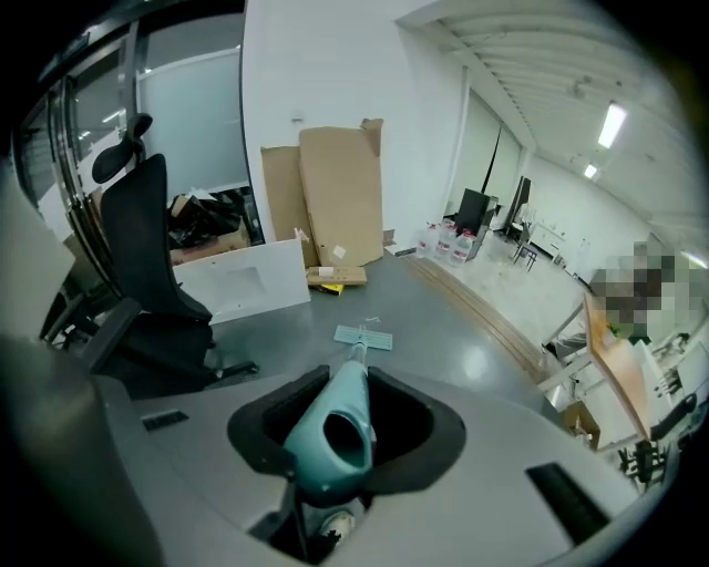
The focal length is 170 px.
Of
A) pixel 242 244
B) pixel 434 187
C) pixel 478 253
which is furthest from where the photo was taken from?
pixel 478 253

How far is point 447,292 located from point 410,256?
31.98 inches

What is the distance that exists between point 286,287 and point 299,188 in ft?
2.441

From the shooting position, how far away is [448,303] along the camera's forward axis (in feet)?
4.352

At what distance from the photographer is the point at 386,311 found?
47.92 inches

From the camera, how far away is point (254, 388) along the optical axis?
719mm

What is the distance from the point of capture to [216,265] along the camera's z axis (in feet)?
2.562

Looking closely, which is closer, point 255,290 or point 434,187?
point 255,290

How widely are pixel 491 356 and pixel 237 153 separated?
2.565 m

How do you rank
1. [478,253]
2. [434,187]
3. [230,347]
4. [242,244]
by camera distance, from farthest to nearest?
[478,253] → [434,187] → [242,244] → [230,347]

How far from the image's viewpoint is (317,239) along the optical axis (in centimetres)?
129.8

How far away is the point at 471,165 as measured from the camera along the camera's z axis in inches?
85.66

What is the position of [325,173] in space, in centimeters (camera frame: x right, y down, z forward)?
(-22.4, -82.8, 112.3)

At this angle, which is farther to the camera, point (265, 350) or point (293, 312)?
point (293, 312)

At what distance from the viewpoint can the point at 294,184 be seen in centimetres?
110.1

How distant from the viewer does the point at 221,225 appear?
2.878 ft

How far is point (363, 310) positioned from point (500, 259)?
336.4 cm

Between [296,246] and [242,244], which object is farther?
[242,244]

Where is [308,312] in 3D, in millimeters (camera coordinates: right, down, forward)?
(-330, 213, 1158)

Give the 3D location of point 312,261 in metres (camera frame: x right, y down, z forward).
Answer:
(-0.368, -0.185, 1.438)

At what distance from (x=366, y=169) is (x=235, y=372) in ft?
5.451

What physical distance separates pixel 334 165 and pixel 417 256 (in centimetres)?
163.3

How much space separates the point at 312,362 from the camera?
881mm
